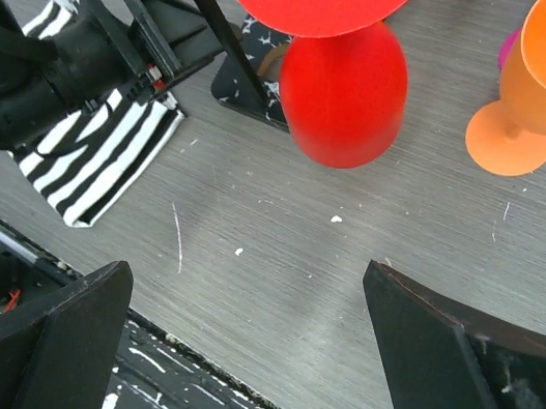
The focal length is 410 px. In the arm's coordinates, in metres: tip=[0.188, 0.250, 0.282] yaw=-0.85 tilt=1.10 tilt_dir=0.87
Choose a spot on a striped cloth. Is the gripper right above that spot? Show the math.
Striped cloth: pixel (82, 181)
Going straight down, the gripper lands at: (328, 294)
Offset right in the picture ~ -0.282 m
Offset up in the picture ~ 0.135 m
Picture right, in the arm's axes = (cos(yaw), sin(yaw)) = (cos(-0.85), sin(-0.85)) = (0.660, -0.751)
Picture up, in the arm's axes = (-sin(yaw), cos(yaw)) = (0.751, 0.660)
Move = offset right * picture right + offset up * picture up = -0.282 * (0.660, -0.751) + 0.135 * (0.751, 0.660) = (-0.085, 0.301) m
Target = tip + move = (0.188, 0.250) + (-0.085, 0.301) = (0.103, 0.551) m
Distance to move = sqrt((-0.085)**2 + 0.301**2) = 0.313 m
Lined up (within 0.02 m)? 0.313 >= 0.02, so no
